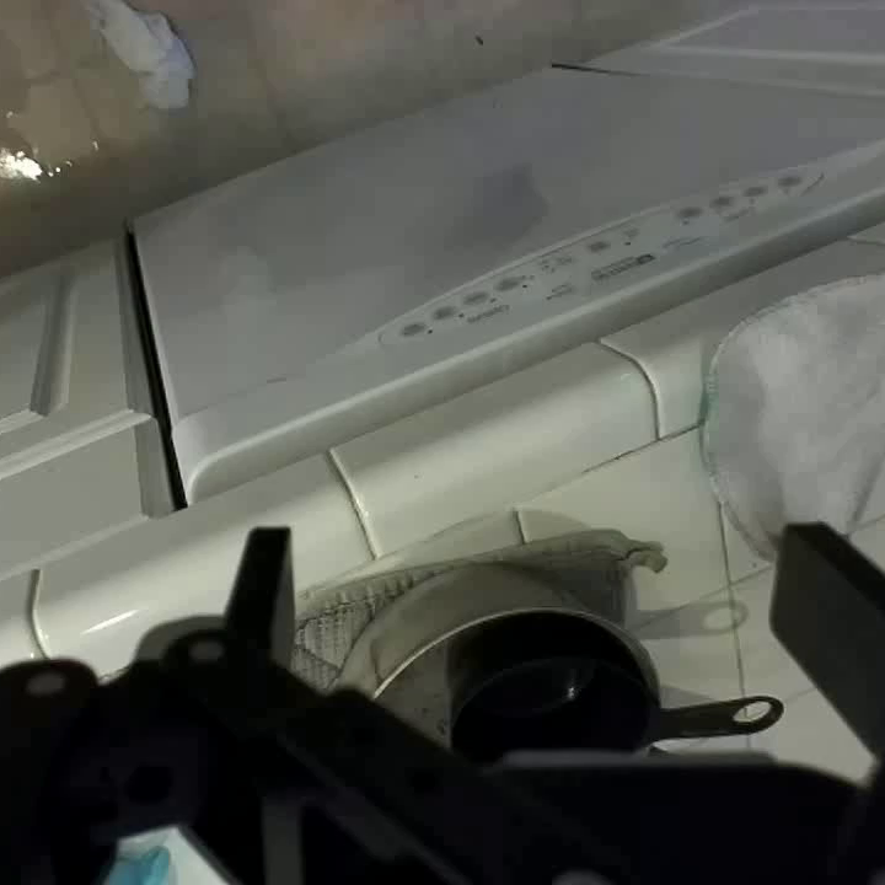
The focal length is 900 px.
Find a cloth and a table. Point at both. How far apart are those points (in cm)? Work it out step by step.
Cloth: at (819, 374), depth ≈ 44.4 cm
Table: at (494, 449), depth ≈ 43.3 cm
Difference across the image ≈ 16.5 cm
Depth difference = 44.4 − 43.3 = 1.1 cm
Straight-line distance = √(difference across the image² + depth difference²) = √(16.5² + 1.1²) = 16.5 cm
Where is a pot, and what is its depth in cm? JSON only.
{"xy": [427, 613], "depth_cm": 43.0}
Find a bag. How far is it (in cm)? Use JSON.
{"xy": [334, 641], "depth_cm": 44.9}
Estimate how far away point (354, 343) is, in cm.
58.0
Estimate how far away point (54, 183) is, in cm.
120.8
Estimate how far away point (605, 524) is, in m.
0.464
